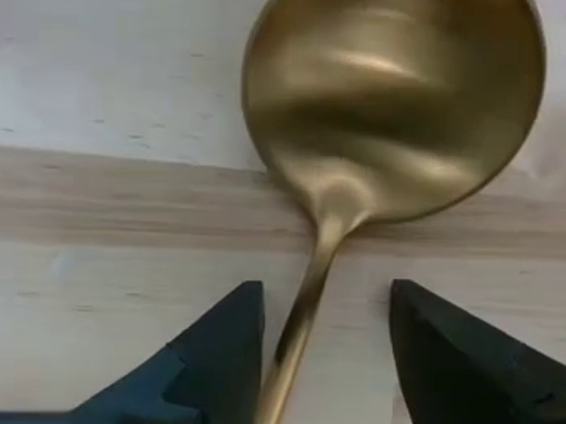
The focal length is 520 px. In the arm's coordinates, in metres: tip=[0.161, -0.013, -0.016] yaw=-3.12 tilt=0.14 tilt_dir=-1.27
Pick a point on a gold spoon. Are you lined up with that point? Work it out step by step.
Gold spoon: at (379, 112)
Going straight down, the gripper lands at: (338, 305)
Error right in the image: about 0.005 m
Error up in the image: about 0.040 m
Image right, in the arm's axes = (cos(yaw), sin(yaw)) = (cos(-3.12), sin(-3.12)) = (-1.000, -0.022)
Image up, in the arm's axes = (-sin(yaw), cos(yaw)) = (0.022, -1.000)
Move = error right * image right + error up * image up = 0.005 * (-1.000, -0.022) + 0.040 * (0.022, -1.000) = (-0.004, -0.040) m
Goal = tip + move = (0.161, -0.013) + (-0.004, -0.040) = (0.157, -0.053) m
Distance to move = sqrt((-0.004)^2 + (-0.040)^2) = 0.040 m
Lined up (within 0.02 m)? 0.040 >= 0.02, so no
